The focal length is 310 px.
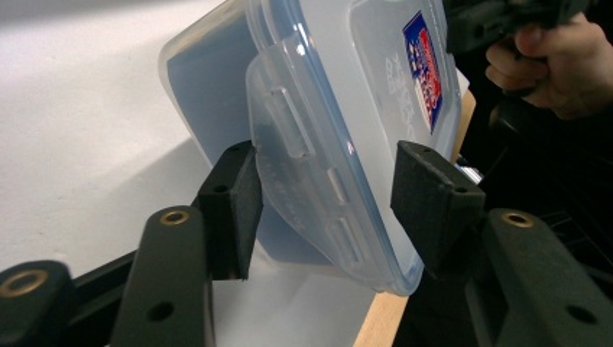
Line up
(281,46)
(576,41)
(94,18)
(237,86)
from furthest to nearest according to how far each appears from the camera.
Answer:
(576,41) → (94,18) → (237,86) → (281,46)

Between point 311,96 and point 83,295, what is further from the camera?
point 311,96

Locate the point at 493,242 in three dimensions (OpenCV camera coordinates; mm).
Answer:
(39, 14, 65)

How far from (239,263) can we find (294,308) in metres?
0.08

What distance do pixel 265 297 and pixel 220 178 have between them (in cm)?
8.2

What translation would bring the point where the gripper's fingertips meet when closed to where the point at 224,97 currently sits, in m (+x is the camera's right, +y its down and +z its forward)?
(-0.040, -0.030, 0.004)

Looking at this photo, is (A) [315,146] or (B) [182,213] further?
(A) [315,146]

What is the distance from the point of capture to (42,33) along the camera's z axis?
157 mm

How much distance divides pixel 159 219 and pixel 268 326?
0.09m

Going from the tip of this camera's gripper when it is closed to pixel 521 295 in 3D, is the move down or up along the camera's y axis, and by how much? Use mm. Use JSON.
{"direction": "down", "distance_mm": 18}

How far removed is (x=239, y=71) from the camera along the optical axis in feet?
0.34

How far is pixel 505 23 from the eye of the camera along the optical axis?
0.20 metres

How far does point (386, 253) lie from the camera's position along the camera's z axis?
113mm

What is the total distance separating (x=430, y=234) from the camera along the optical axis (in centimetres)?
8.4

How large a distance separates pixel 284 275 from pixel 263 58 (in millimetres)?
106

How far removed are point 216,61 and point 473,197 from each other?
0.09 meters

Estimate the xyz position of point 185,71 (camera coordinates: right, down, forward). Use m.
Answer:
(-0.044, -0.037, 0.114)

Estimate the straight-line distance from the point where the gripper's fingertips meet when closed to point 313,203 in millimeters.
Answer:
11

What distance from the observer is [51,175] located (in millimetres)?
126

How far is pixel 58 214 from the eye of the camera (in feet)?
0.40

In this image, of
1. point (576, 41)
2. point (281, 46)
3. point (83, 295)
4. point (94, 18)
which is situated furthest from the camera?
point (576, 41)

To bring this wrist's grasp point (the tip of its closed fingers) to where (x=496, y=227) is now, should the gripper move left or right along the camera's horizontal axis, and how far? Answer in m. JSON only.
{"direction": "right", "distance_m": 0.031}

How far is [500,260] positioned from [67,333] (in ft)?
0.27

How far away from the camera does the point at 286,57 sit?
88mm

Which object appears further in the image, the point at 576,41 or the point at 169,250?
the point at 576,41

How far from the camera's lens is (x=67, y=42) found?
0.528 ft

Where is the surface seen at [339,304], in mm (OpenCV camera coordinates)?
(17, 68, 163)
